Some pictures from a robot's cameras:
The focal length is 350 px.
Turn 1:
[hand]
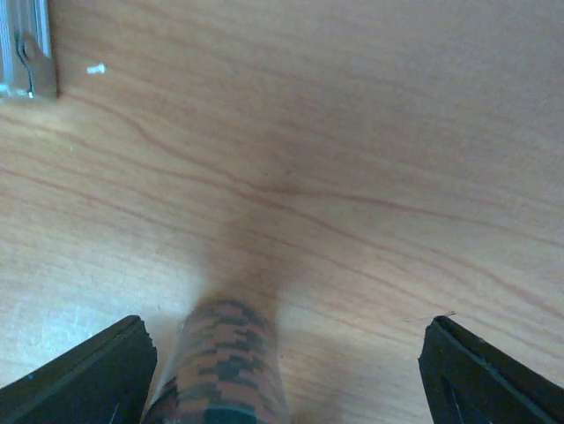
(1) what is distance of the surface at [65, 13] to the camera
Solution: 0.125m.
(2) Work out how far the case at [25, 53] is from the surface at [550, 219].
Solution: 0.211m.
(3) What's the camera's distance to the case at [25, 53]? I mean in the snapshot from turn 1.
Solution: 0.113m.
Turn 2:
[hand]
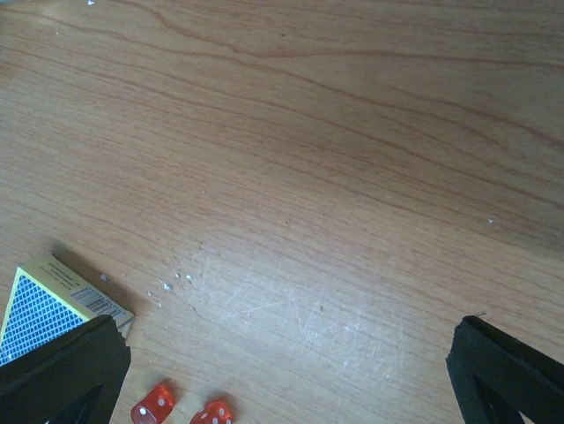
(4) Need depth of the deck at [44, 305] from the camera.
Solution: 0.183m.
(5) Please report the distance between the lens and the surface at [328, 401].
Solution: 0.162m.
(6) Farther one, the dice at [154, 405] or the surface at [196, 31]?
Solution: The dice at [154, 405].
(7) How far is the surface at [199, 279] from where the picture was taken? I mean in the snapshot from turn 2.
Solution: 0.172m.
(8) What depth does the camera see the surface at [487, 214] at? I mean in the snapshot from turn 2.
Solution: 0.128m.
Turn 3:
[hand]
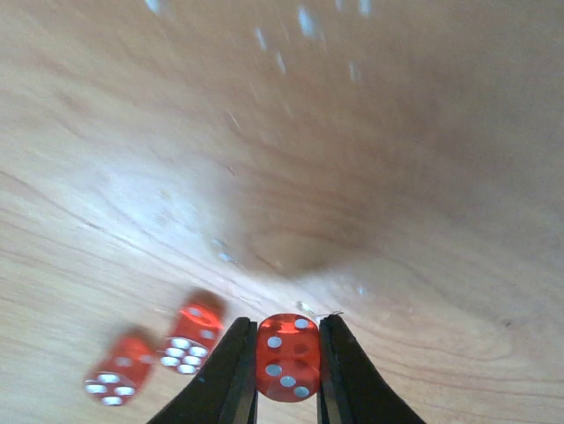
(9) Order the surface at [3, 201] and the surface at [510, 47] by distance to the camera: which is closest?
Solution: The surface at [510, 47].
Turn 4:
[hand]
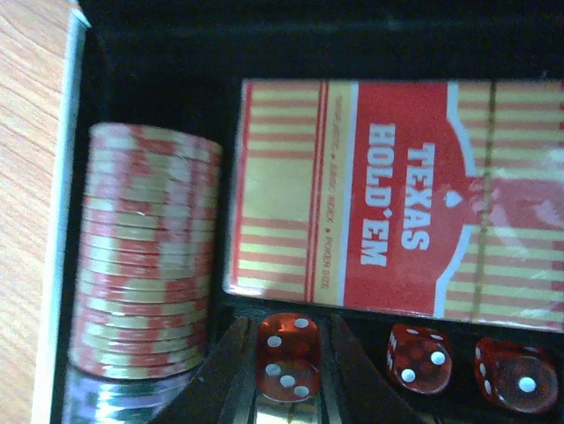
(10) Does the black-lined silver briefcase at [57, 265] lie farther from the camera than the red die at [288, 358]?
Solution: Yes.
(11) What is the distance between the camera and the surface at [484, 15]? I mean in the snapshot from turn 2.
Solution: 0.118m.
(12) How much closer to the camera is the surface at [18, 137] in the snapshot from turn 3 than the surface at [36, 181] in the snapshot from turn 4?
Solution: 0.047m.
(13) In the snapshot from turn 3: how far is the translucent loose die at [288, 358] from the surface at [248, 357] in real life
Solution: 0.016m.
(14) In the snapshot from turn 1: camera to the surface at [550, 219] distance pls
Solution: 0.148m.
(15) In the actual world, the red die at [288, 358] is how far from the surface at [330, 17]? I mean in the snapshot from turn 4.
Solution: 0.086m.
